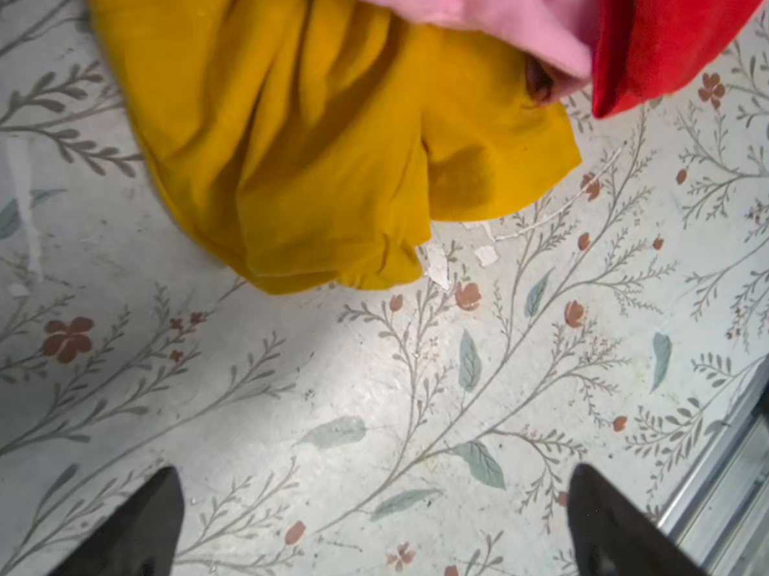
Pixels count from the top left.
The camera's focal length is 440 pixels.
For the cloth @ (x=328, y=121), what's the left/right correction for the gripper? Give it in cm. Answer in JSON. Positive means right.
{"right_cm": -1.2}
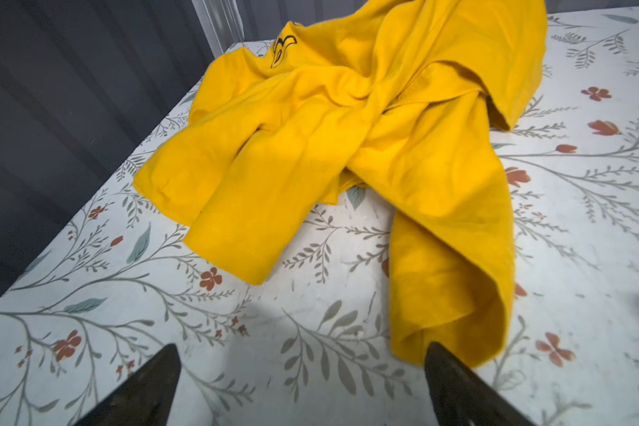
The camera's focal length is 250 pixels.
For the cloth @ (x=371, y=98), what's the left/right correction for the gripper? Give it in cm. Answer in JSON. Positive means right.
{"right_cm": 4.2}
